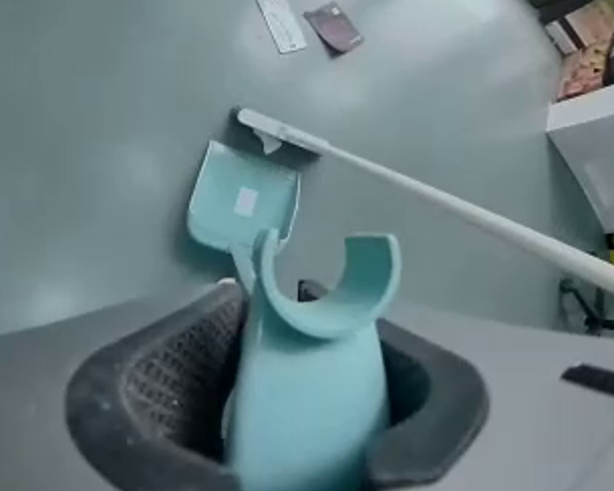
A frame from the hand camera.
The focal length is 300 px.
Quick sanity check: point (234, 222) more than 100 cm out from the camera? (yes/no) no
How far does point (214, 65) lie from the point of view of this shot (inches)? about 27.0 in
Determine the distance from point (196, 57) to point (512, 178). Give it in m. about 1.309 m
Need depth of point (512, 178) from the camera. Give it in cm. about 117.6 cm
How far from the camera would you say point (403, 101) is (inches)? about 36.4 in
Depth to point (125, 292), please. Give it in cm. about 69.3 cm
